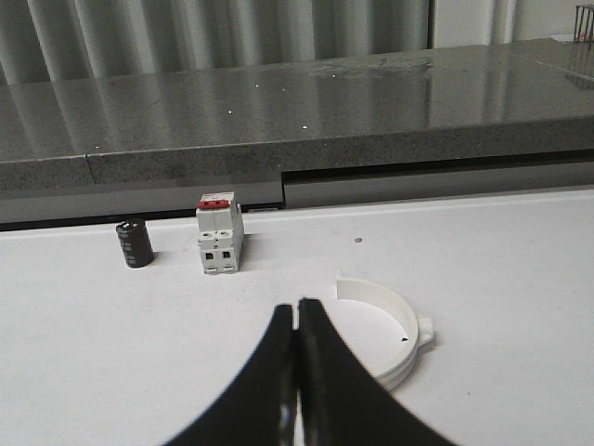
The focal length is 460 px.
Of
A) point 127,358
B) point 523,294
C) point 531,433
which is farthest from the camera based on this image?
point 523,294

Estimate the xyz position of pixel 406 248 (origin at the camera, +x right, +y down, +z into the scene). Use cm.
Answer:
(12.0, 3.9, 48.9)

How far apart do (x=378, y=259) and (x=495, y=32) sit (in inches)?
33.63

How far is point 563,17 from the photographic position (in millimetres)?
1076

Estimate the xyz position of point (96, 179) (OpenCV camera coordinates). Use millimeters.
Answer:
(-238, -39, 556)

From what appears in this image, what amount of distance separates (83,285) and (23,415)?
163mm

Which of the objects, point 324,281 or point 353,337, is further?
point 324,281

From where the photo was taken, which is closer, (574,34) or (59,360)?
(59,360)

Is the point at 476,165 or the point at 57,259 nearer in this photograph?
the point at 57,259

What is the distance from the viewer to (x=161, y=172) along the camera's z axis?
0.553 m

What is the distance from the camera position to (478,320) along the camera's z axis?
0.383 metres

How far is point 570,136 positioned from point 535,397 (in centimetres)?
34.1

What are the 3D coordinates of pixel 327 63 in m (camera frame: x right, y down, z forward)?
(0.073, -0.324, 1.003)

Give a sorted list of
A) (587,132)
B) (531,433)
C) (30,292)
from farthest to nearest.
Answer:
(587,132)
(30,292)
(531,433)

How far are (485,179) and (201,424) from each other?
57.6cm

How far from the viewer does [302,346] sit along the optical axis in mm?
93

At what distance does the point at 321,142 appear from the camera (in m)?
0.537

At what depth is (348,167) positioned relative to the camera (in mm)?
589

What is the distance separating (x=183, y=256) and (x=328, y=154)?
205 millimetres

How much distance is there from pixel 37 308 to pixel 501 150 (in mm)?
527

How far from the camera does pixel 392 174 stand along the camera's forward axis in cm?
57.8

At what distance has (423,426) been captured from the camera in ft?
0.212

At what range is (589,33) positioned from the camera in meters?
1.027
